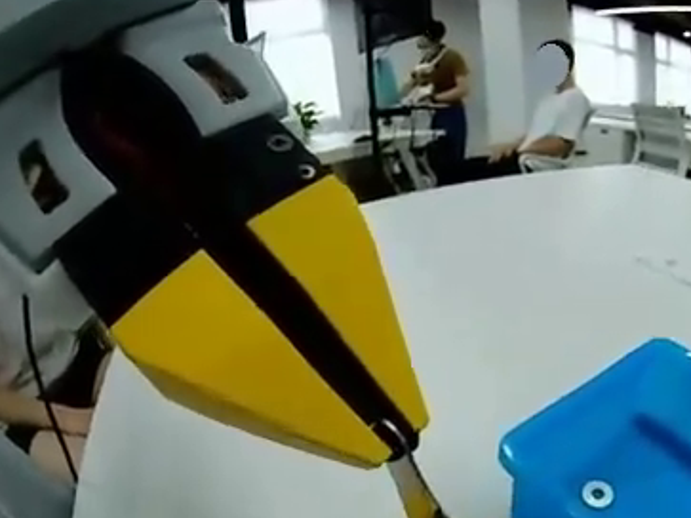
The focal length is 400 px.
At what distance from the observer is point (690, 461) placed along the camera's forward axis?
13.0 cm

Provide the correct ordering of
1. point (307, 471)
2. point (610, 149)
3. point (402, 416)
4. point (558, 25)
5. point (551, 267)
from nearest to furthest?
point (402, 416) → point (307, 471) → point (551, 267) → point (610, 149) → point (558, 25)

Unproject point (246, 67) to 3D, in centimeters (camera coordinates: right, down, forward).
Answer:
(-2.6, -4.6, 8.6)

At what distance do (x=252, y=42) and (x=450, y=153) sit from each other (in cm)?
183.8

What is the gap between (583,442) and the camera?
0.153 meters

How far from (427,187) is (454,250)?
189.5cm

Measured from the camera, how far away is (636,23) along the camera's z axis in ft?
12.300

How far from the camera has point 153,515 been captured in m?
0.191

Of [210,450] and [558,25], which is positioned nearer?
[210,450]

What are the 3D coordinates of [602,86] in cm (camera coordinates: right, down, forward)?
(301.8, -237.7, 400.1)

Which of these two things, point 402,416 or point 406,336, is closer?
point 402,416

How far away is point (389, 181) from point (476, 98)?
8.135ft

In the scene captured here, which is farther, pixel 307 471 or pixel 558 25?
pixel 558 25

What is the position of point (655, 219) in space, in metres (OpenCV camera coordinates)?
(0.447, -0.079, 0.463)

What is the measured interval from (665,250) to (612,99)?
5.168 meters

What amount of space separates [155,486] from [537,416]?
23.7 cm

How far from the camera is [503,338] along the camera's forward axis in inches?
11.09

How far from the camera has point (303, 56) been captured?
382.0 centimetres

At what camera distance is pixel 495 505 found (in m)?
0.156

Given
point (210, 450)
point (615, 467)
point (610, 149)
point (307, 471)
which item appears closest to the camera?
point (615, 467)

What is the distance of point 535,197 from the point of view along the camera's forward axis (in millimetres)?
617

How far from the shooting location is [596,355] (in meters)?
0.237

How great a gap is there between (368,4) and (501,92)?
224.7cm
